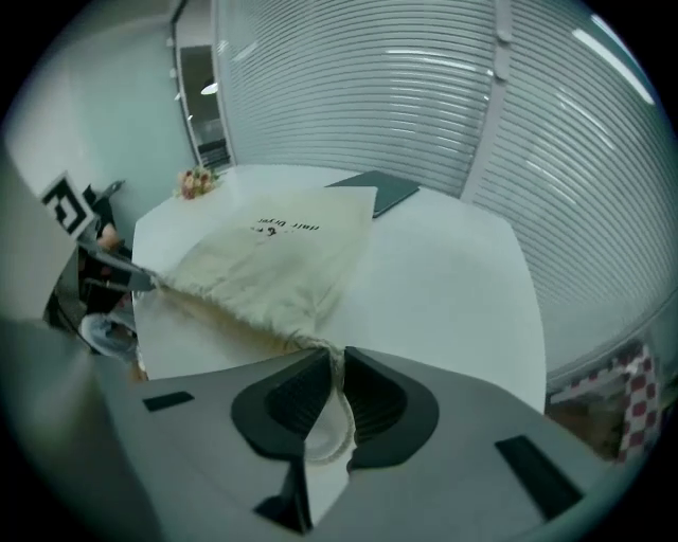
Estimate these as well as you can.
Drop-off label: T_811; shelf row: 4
Tell me: point column 388, row 179 or the spot at column 269, row 264, which is nearer the camera? the spot at column 269, row 264
Could you tell me how far apart point column 370, row 132 and the spot at column 269, row 264 really are in cm? No need to be exact. around 45cm
Quick one: depth of point column 364, row 373 in cm? No need to be exact. around 8cm
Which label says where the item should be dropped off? T_811
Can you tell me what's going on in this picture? A gripper is pulling the drawstring of a cream cloth bag lying on a white table, with a dark folder-like item, some flowers and closed blinds behind it.
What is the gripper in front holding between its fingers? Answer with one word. Drawstring
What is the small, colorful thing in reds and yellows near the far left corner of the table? A bunch of flowers
